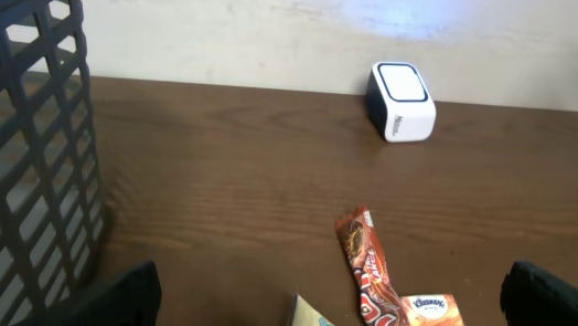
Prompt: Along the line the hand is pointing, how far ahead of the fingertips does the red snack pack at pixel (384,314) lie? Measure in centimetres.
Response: Approximately 14.5 centimetres

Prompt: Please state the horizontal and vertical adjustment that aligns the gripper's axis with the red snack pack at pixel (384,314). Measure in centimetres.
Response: Right by 4.8 centimetres and down by 18.7 centimetres

